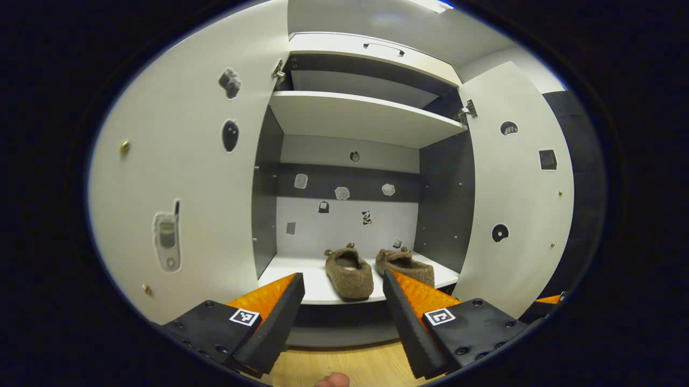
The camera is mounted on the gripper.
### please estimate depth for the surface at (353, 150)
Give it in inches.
~21.3 inches

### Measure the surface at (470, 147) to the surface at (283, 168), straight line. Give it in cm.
~55.6 centimeters

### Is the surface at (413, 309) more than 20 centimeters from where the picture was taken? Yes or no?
no

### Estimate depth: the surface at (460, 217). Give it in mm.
~410 millimeters

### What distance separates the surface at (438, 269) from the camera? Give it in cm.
~42.7 centimeters

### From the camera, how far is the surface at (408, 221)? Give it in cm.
~60.2 centimeters

